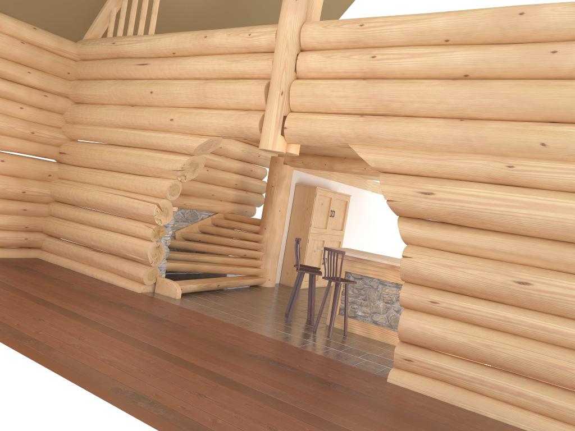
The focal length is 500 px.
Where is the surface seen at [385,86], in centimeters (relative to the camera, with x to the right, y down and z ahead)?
(123, -163, 626)

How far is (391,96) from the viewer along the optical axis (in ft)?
20.3

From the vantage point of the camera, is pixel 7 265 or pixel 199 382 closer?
pixel 199 382

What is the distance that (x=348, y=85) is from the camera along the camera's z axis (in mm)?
6543

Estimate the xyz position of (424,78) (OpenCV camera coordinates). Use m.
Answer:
(1.71, -1.71, 6.19)

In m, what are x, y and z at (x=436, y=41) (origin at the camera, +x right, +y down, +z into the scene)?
(1.81, -2.12, 6.08)

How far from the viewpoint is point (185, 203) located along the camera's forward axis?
10595 mm

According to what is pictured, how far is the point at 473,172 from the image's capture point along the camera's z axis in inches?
222

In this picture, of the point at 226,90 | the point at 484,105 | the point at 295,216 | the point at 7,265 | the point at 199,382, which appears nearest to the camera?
the point at 199,382

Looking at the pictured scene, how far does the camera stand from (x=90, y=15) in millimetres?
9736

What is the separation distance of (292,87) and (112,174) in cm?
413

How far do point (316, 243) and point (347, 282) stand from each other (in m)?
4.38

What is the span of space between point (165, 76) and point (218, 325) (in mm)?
4413

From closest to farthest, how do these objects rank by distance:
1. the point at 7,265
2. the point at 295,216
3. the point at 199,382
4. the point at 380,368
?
the point at 199,382
the point at 380,368
the point at 7,265
the point at 295,216

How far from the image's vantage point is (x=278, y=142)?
23.2 ft

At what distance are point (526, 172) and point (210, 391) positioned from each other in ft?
13.0

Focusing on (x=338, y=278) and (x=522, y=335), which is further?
(x=338, y=278)

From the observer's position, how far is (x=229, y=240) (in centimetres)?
1093

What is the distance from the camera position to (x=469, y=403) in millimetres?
5363

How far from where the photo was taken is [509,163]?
17.8 ft

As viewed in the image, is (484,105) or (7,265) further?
(7,265)

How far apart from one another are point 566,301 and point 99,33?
9.39m

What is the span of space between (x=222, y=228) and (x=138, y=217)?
9.78 feet
